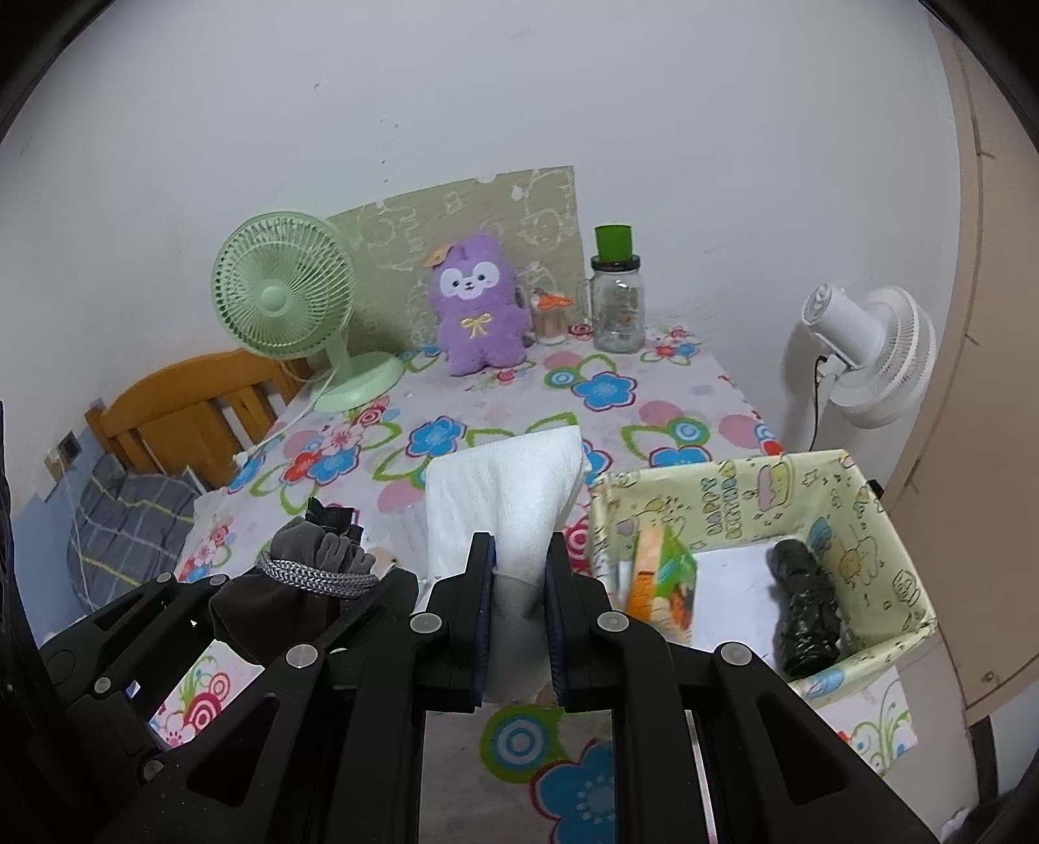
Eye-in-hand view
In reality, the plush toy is 126 millimeters wide.
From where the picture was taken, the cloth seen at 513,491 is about 124 millimeters away.
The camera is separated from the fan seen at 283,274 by 408 millimeters.
